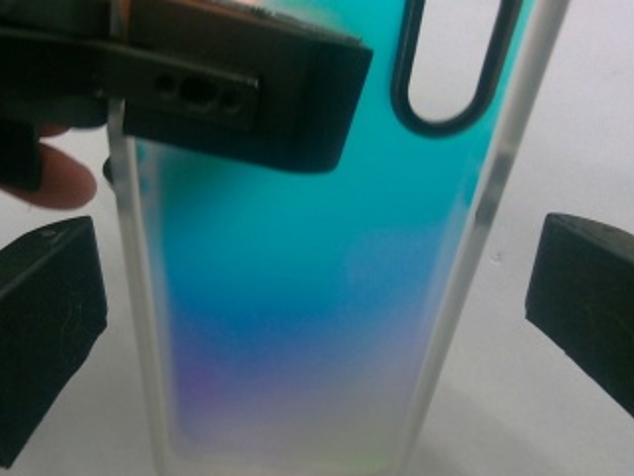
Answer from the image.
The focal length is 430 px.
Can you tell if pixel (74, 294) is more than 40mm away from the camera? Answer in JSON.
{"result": true}

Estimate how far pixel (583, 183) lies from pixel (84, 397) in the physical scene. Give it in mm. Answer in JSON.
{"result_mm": 240}

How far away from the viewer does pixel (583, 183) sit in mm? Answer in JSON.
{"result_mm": 192}

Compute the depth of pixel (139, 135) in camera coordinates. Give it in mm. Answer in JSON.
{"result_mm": 62}

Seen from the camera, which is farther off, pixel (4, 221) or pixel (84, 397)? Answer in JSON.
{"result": "pixel (4, 221)"}

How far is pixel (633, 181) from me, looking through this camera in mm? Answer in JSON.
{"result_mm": 187}

